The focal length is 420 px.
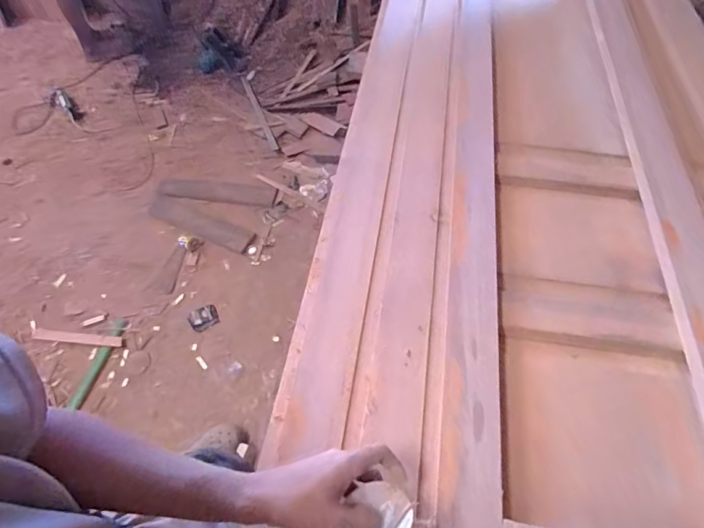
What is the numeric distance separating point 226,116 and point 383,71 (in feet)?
5.75

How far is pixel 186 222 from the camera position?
1918 mm

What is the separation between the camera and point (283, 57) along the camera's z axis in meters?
2.60

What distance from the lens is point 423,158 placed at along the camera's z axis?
0.75m

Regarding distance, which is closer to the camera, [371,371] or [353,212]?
[371,371]

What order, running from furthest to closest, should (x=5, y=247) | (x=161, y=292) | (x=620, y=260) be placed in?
(x=5, y=247)
(x=161, y=292)
(x=620, y=260)

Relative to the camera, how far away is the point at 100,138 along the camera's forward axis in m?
2.32

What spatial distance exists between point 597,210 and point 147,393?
151.1 cm

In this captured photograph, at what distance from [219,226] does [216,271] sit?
0.746 ft

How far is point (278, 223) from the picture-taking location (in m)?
1.93

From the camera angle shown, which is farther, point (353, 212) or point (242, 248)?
point (242, 248)

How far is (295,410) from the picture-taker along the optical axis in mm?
513

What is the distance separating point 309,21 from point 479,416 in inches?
103.93

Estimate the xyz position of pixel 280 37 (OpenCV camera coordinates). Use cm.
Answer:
(-43.2, -136.7, 256.2)

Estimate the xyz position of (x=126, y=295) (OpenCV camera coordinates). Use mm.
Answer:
(-933, 129, 1759)

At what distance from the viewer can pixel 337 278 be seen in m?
0.62

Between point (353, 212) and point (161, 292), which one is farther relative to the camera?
point (161, 292)

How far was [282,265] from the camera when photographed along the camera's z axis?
6.000 ft

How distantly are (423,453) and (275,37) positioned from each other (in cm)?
267.4

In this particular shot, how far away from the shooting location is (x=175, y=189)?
204.4 centimetres

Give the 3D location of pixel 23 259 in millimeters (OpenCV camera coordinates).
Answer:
(-1484, -18, 1920)

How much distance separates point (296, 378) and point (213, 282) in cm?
135.9

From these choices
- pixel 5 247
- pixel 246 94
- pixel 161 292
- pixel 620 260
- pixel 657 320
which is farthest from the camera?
pixel 246 94
